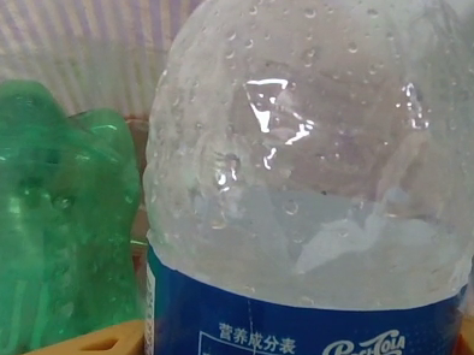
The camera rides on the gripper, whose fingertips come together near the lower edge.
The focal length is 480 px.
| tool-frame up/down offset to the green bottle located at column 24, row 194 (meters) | up: 0.013 |
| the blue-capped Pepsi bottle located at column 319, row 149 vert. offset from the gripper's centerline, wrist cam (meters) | up: 0.045 |
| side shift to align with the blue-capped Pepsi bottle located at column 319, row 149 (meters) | right: 0.003 |
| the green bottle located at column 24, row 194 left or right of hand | left |
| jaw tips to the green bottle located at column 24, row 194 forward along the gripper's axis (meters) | 0.036 |
